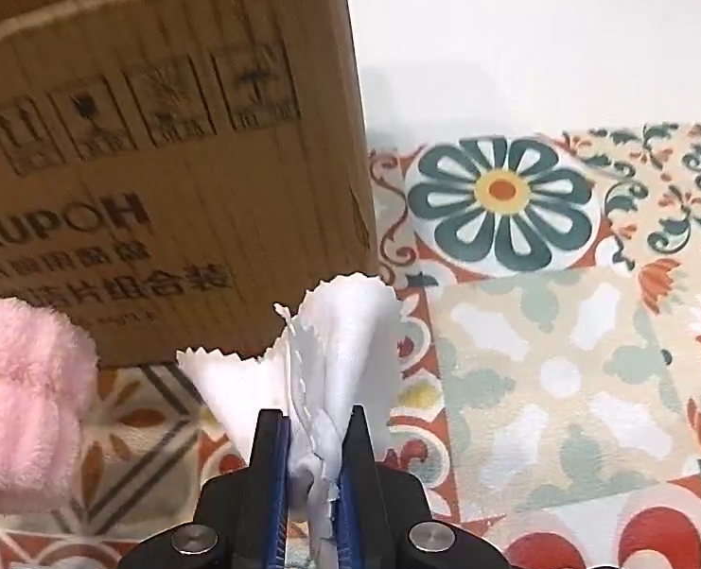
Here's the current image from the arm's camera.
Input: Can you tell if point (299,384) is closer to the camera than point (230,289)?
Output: yes
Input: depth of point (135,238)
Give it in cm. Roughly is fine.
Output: I'd estimate 17 centimeters.
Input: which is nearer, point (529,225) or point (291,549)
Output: Point (291,549), I think.
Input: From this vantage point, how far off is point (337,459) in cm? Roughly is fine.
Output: That's 12 centimeters.
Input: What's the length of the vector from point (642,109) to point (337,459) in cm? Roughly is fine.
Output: That's roughly 29 centimeters.
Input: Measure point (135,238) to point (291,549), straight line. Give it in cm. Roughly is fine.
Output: It's about 11 centimeters.
